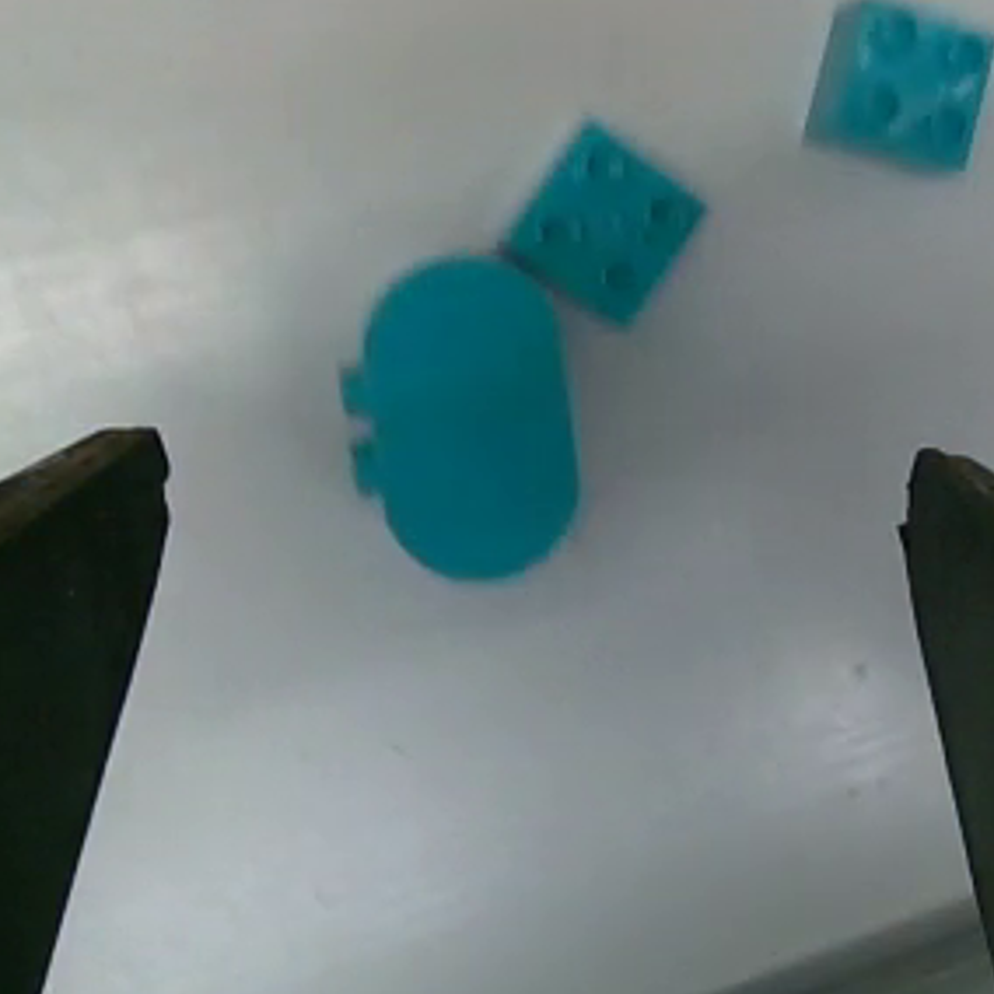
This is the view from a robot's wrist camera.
the square cyan four-stud brick at (607, 222) grasp width: 1.2 inches
